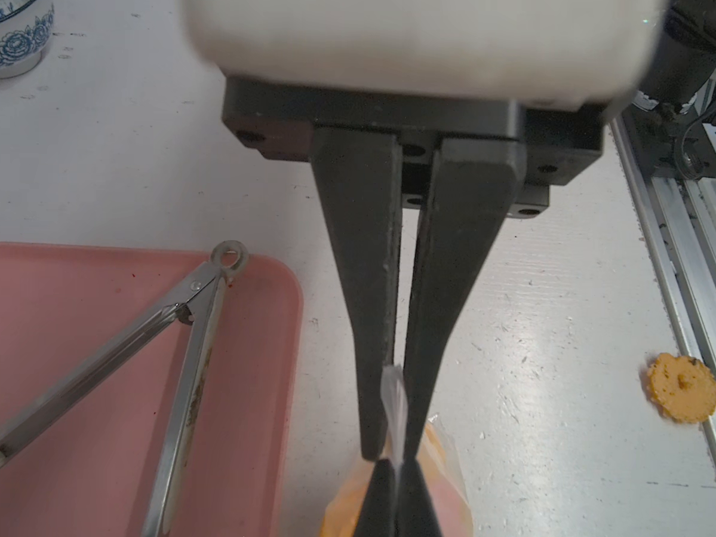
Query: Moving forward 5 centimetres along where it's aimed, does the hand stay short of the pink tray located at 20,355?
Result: yes
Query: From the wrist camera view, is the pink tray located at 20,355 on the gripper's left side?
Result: yes
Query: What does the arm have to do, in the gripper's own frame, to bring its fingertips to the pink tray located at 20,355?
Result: 20.5 centimetres left / 7.0 centimetres down / 11.5 centimetres forward
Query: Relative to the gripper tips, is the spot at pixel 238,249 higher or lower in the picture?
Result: higher
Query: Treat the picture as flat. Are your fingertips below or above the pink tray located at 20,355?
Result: below
